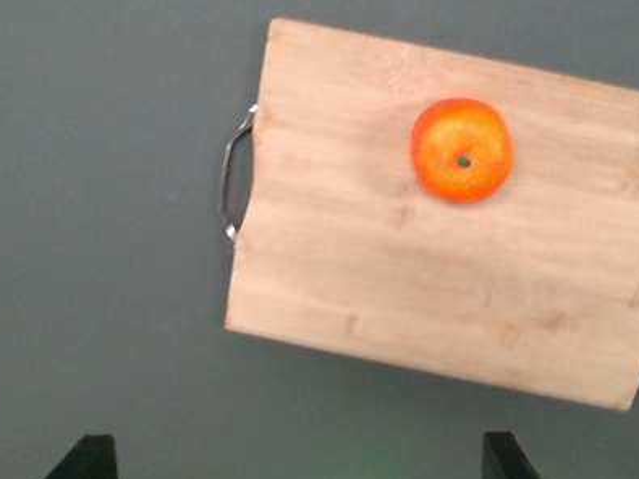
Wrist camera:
How broad is the orange (m)?
Answer: 0.063
